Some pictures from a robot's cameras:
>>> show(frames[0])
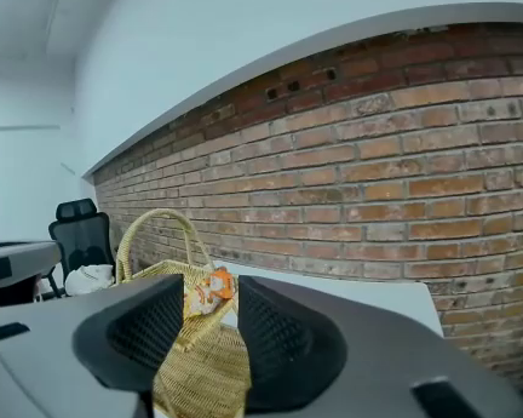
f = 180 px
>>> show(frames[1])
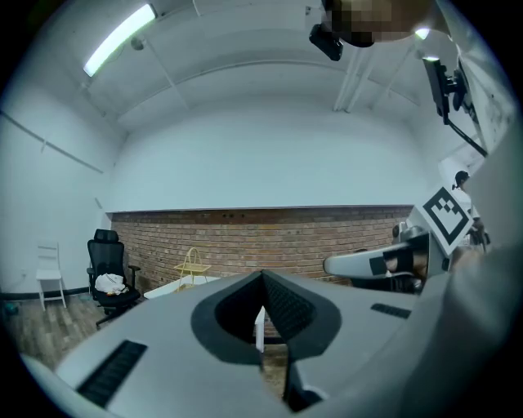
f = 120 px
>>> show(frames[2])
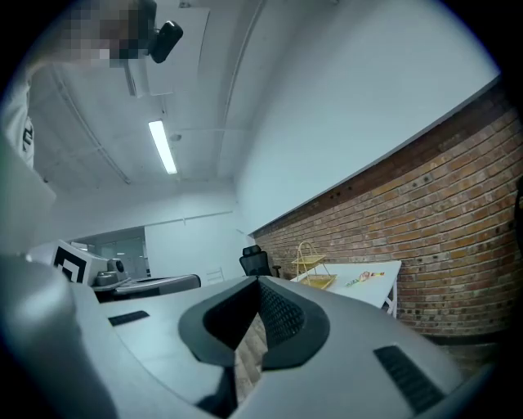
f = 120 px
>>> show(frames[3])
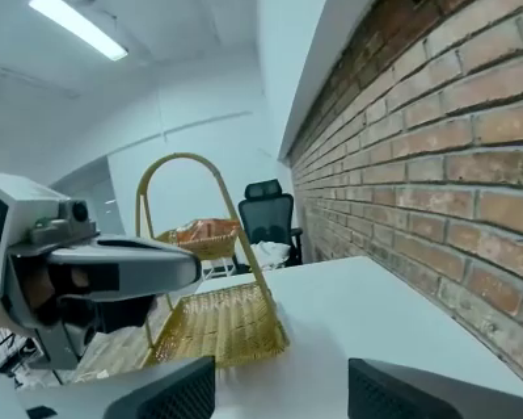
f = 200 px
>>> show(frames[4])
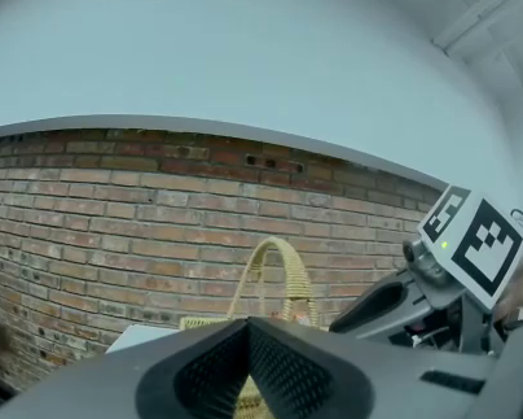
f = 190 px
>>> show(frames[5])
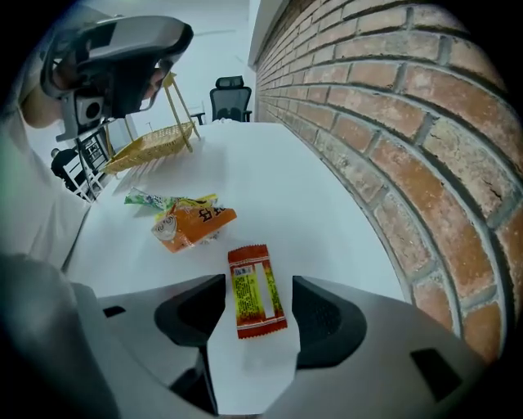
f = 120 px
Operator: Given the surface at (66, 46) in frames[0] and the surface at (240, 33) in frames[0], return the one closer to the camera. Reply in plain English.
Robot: The surface at (240, 33) in frames[0].
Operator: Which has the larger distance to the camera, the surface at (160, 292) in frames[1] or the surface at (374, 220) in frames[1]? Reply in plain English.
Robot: The surface at (374, 220) in frames[1] is more distant.
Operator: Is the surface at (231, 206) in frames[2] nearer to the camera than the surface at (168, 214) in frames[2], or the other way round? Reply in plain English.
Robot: Pretty sure it's the surface at (168, 214) in frames[2].
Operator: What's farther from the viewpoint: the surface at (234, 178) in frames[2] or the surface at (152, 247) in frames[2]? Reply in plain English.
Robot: The surface at (234, 178) in frames[2] is deeper.
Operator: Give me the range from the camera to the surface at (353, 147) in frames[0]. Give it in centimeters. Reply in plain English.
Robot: Approximately 51 centimeters.
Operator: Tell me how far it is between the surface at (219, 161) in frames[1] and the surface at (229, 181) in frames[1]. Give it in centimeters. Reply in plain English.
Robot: I'd say 26 centimeters.
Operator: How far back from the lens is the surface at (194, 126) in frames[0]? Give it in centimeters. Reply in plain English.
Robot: 73 centimeters or so.
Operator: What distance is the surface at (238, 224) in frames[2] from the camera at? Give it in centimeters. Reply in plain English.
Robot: Maybe 316 centimeters.
